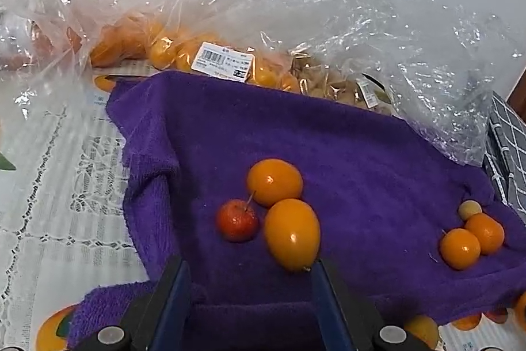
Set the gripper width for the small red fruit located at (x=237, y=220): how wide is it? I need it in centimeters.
approximately 2.4 cm

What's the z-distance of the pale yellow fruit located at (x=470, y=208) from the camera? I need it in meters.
approximately 0.292 m

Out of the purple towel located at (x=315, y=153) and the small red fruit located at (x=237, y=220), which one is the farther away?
the purple towel

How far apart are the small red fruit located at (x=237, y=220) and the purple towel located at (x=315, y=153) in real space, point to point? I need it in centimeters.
approximately 13.9 cm

